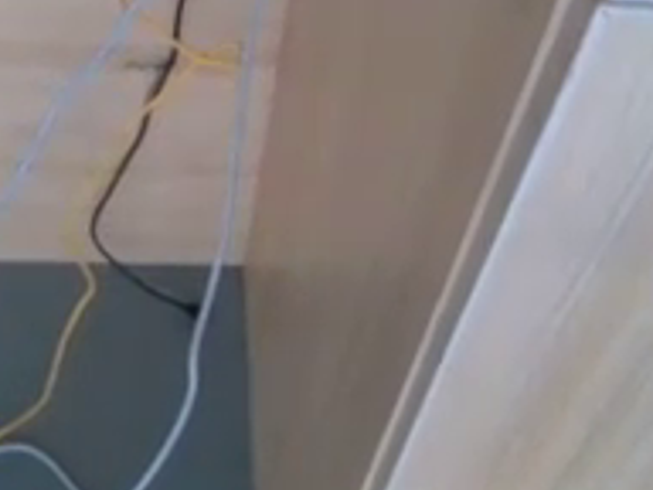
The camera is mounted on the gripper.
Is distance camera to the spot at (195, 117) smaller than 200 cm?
Yes.
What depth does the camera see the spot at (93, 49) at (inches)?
Looks like 37.6 in.
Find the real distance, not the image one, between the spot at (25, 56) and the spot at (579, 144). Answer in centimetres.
Close to 66.2 cm.
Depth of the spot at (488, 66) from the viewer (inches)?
Close to 17.1 in.
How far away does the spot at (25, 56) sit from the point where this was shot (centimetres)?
The camera is 95.3 cm from the spot at (25, 56).
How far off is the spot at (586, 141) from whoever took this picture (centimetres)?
The spot at (586, 141) sits about 40.5 cm away.
